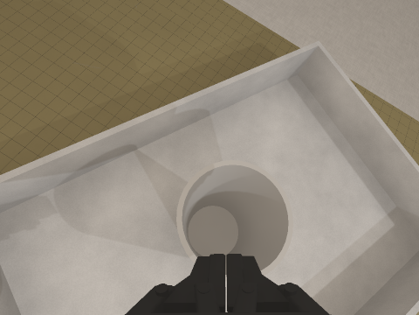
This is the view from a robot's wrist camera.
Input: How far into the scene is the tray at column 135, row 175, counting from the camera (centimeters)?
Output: 23.6 centimeters
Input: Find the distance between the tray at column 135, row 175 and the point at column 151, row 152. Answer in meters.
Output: 0.024 meters
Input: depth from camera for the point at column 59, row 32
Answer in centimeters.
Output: 27.5 centimeters
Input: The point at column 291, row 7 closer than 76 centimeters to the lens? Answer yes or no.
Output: no
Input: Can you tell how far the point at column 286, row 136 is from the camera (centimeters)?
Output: 27.3 centimeters
